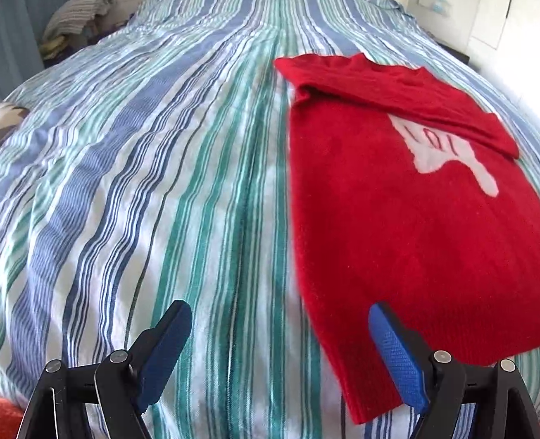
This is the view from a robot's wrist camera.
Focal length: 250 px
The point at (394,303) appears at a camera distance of 13.5cm.
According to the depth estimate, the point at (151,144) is 23.0cm from the camera.
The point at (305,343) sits 12.8cm from the camera.
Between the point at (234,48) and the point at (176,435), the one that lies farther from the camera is the point at (234,48).
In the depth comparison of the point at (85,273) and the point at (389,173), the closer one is the point at (85,273).
